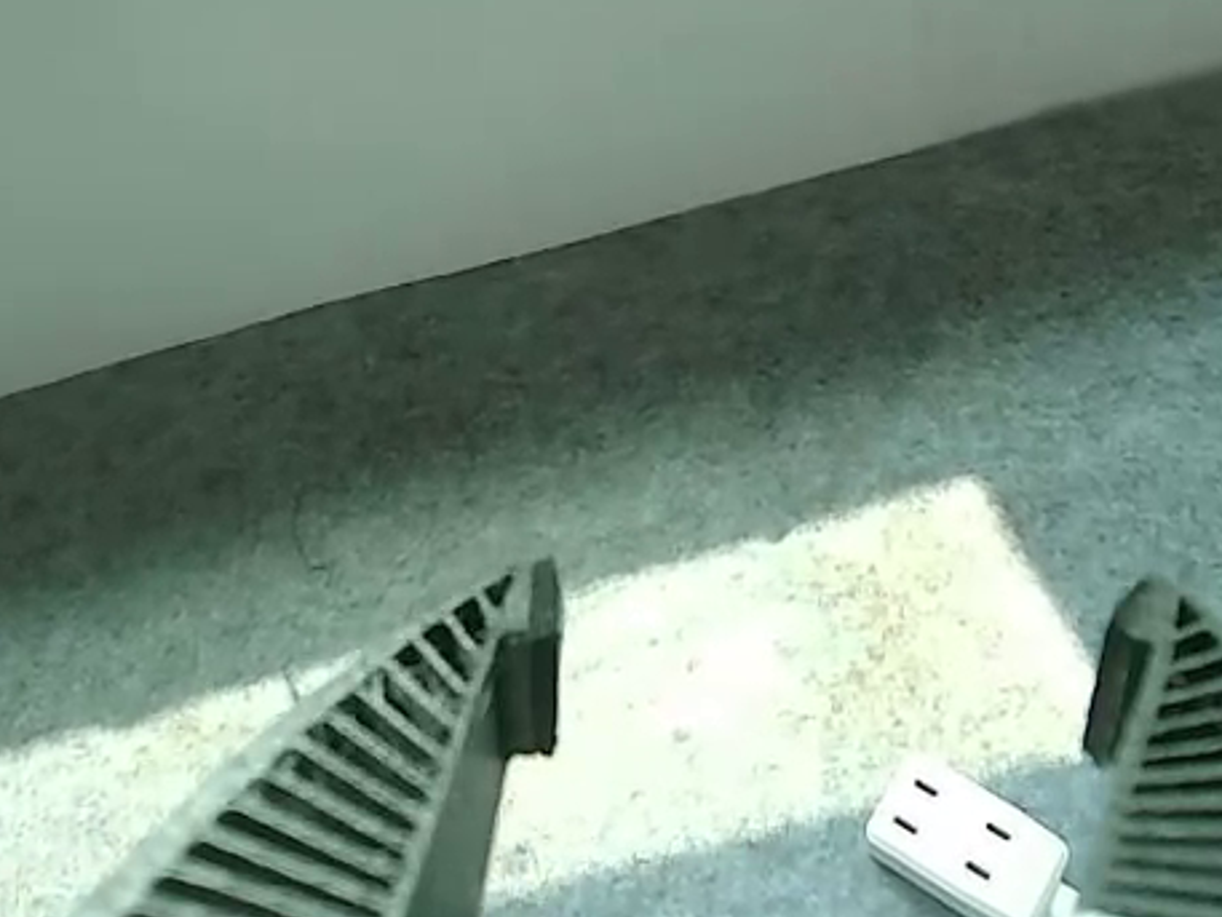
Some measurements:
1. Hey, how wide's the white outlet block, in cm? Just the number.
3.0
